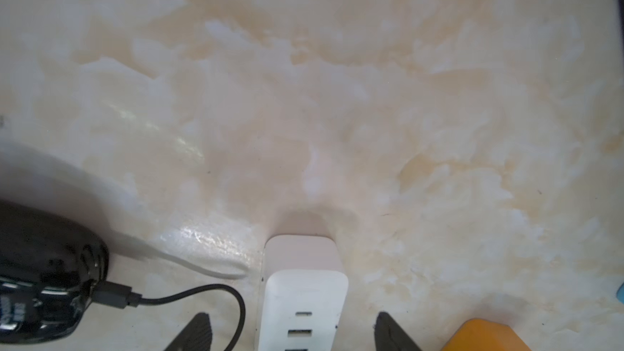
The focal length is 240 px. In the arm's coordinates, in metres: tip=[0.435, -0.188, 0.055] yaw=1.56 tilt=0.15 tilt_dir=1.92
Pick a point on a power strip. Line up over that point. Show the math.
Power strip: at (306, 298)
Spot straight below the gripper: (289, 298)
Gap right in the picture ≈ 0.008 m
Gap up in the picture ≈ -0.002 m
Picture right, in the arm's axes = (cos(yaw), sin(yaw)) = (cos(1.56), sin(1.56)) = (0.011, 1.000)
Picture up, in the arm's axes = (-sin(yaw), cos(yaw)) = (-1.000, 0.011)
Move = gap right · picture right + gap up · picture up = 0.008 · (0.011, 1.000) + (-0.002) · (-1.000, 0.011) = (0.002, 0.008) m
Target = tip + move = (0.435, -0.188) + (0.002, 0.008) = (0.437, -0.180) m
Distance to move = √(0.002² + 0.008²) = 0.008 m
Lined up already (within 0.02 m)? 0.008 < 0.02, so yes
